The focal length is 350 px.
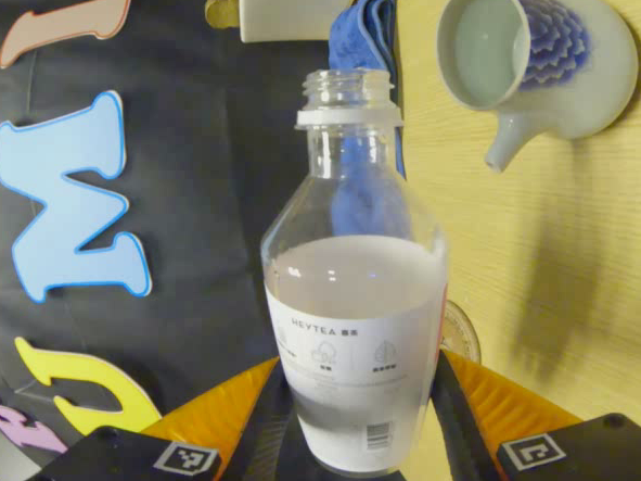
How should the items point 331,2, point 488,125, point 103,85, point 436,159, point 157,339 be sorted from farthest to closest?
1. point 157,339
2. point 103,85
3. point 331,2
4. point 436,159
5. point 488,125

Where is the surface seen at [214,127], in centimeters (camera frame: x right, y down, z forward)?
(-17.9, -20.6, 52.5)

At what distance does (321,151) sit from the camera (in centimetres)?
10.0

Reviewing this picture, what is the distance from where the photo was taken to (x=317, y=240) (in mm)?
98

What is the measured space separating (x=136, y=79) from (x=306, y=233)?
56.7cm

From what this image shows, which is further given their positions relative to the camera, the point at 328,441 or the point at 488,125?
the point at 488,125

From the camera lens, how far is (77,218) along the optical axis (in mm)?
510

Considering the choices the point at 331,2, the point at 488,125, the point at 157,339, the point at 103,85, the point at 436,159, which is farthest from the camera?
the point at 157,339

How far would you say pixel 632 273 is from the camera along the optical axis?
0.13 metres

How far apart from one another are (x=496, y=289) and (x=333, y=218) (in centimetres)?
21.3

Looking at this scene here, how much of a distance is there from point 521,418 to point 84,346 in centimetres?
76.3

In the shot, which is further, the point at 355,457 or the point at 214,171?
the point at 214,171

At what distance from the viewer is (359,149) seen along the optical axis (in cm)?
9.8

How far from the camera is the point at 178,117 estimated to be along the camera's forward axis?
0.50 metres

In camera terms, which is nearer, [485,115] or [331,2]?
[485,115]

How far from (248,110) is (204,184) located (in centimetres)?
15.7

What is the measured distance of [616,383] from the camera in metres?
0.13

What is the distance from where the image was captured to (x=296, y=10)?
38.2cm

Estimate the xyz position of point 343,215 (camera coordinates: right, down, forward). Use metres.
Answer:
(0.006, -0.008, 0.098)

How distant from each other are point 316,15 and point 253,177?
0.31m

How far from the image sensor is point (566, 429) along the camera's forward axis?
6.4cm

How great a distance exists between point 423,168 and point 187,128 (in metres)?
0.39

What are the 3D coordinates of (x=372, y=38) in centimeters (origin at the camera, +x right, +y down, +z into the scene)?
(5.0, -23.5, 29.8)
